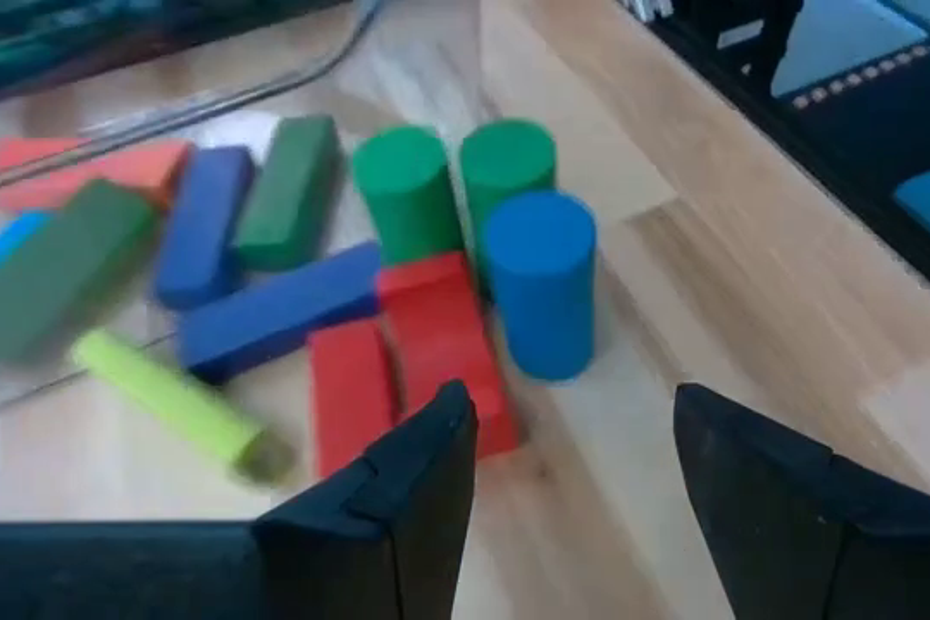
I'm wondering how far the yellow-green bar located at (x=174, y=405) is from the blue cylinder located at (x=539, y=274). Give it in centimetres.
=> 11.6 cm
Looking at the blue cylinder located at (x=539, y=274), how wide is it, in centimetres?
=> 2.8 cm
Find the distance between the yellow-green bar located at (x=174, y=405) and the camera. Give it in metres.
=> 0.164 m
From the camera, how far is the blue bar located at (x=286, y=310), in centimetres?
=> 19.3 cm
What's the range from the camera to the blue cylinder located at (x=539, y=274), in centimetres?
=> 14.0 cm
